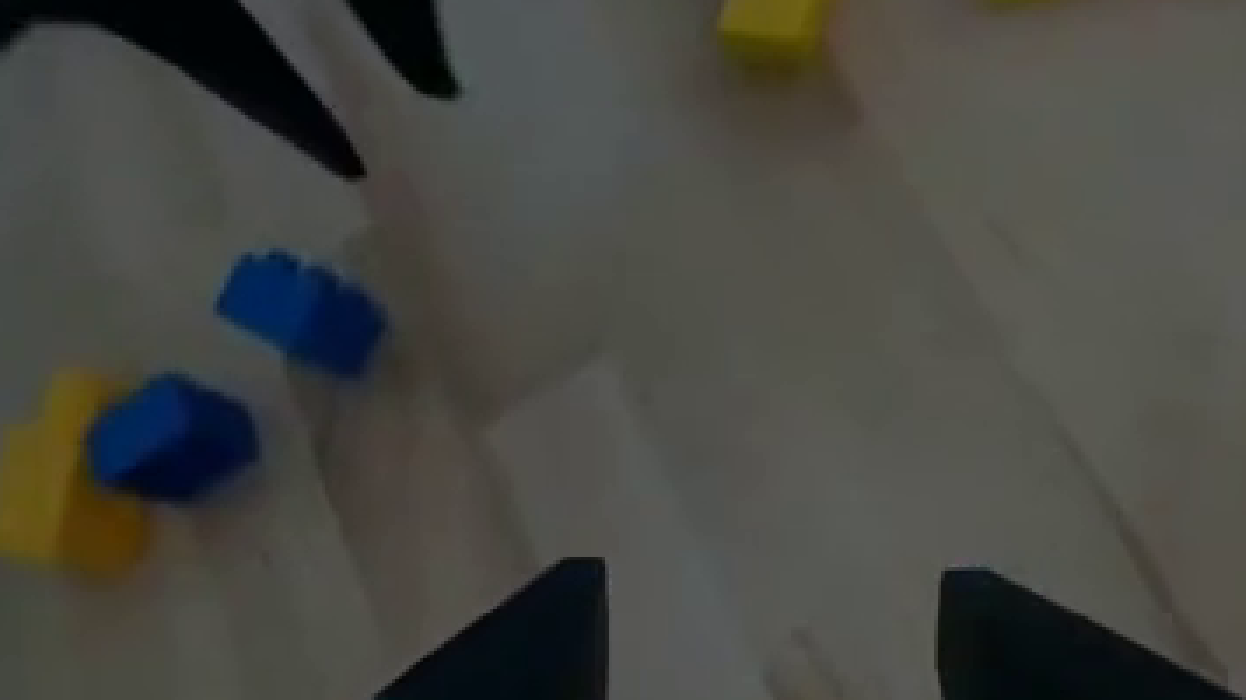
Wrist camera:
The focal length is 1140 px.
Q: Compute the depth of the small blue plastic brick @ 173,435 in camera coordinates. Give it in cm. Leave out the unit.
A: 31.4
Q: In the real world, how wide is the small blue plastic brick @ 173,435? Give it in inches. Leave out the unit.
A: 1.6
